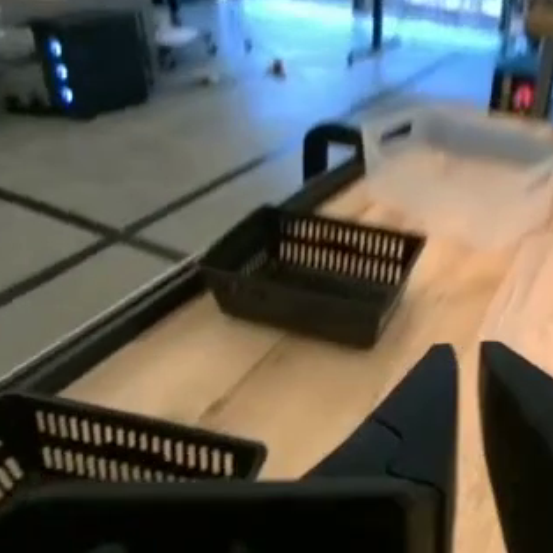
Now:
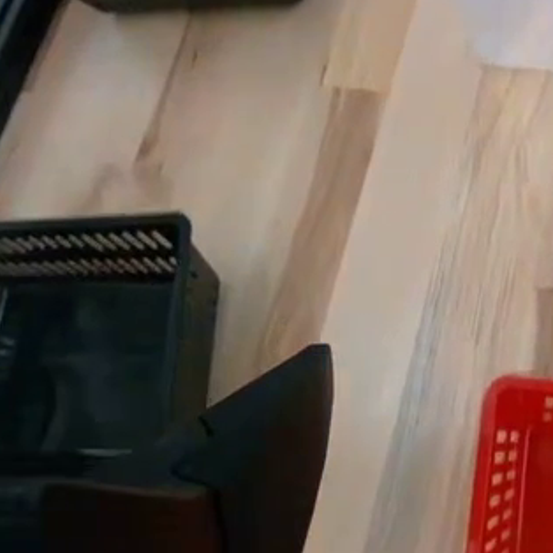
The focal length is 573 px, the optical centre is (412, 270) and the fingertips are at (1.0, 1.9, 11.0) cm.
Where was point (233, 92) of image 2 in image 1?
[300, 390]
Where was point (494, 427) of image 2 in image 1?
out of view
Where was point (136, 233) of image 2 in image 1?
[212, 450]
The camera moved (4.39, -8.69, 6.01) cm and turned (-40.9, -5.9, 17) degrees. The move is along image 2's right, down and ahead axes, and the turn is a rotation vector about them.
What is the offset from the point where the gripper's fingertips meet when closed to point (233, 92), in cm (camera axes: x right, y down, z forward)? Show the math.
Same point in image 1: (300, 390)
Lens distortion: small
With the camera's turn undone = (300, 390) rotated by (40.9, 5.9, -17) degrees = (331, -17)
Shift in y = -17 − 92 = -109 px
Pixels from centre = -17 − 270 = -287 px
Depth = (focal length × move down − pixels from centre × move ahead) ÷ shift = (573 × (-8.69) − (-287) × 6.01) ÷ (-109) = (-4979.37 − (-1724.87)) ÷ (-109) = -3254.5 ÷ (-109) = 29.9 cm
Right of the camera = (x − centre x) × depth ÷ focal length = (233 − 412) × 29.9 ÷ 573 = -9.3 cm
Down from the camera = (y − centre y) × depth ÷ focal length = (92 − 270) × 29.9 ÷ 573 = -9.3 cm
From the fingertips = (right, down, depth) − fingertips = (-9.3, -9.3, 29.9) − (1.0, 1.9, 11.0) = (-10.3, -11.2, 18.9) cm
Is that point where the fingertips would close? no
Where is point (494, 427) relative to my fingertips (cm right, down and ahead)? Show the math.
Same point in image 1: out of view, so can't triangulate
Depth by eye ≈ 18.5 cm
Right of the camera = (x − centre x) × depth ÷ focal length = (494 − 412) × 18.5 ÷ 573 = 2.6 cm
Down from the camera = (y − centre y) × depth ÷ focal length = (427 − 270) × 18.5 ÷ 573 = 5.1 cm
From the fingertips = (right, down, depth) − fingertips = (2.6, 5.1, 18.5) − (1.0, 1.9, 11.0) = (1.6, 3.2, 7.5) cm
Is that point where the fingertips would close? no
